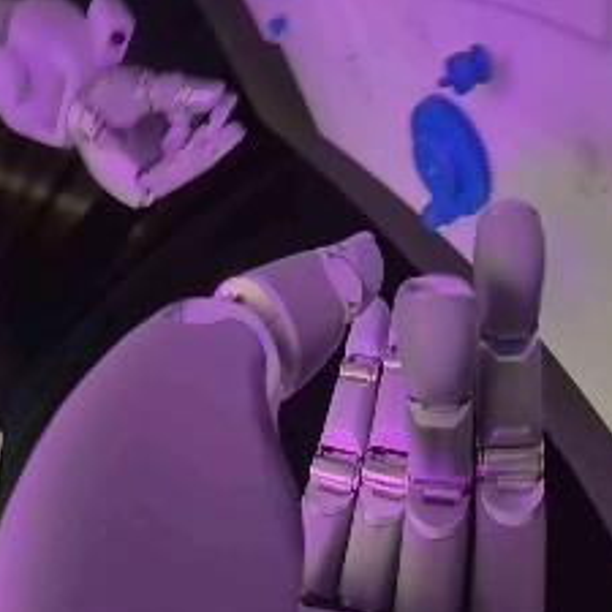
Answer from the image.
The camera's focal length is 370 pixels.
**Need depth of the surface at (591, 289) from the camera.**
155 millimeters or so.

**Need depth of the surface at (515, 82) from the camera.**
137 millimeters or so.

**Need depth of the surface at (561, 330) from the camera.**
200 millimeters or so.

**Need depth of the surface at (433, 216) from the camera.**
242 millimeters or so.

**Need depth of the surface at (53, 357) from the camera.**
1245 millimeters or so.

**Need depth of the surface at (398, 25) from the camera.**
188 millimeters or so.

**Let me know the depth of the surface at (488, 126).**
I'd say 172 millimeters.

